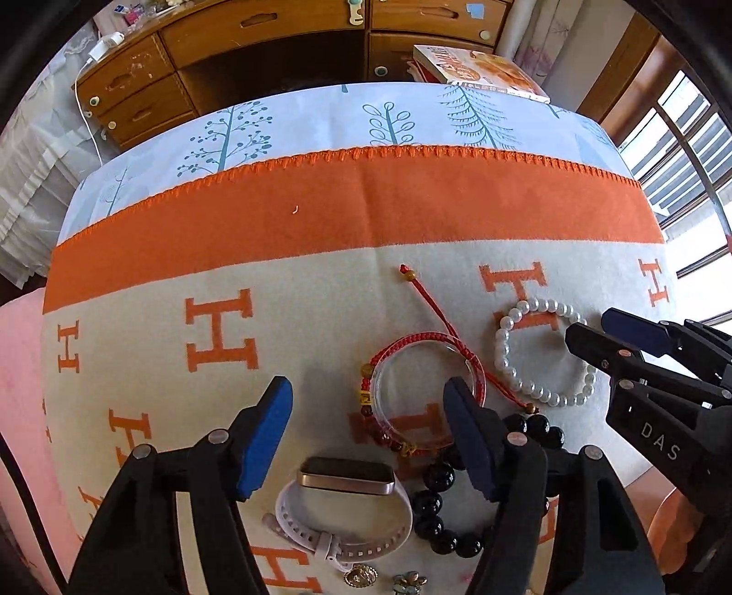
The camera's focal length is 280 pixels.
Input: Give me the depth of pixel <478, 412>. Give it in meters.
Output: 0.084 meters
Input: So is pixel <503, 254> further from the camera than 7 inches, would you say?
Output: no
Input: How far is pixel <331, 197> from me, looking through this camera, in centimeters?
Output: 15.8 centimeters
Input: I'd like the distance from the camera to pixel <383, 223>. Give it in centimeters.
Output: 15.4 centimeters
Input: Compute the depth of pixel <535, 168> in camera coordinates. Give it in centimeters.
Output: 16.7 centimeters
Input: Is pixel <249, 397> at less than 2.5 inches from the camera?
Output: no
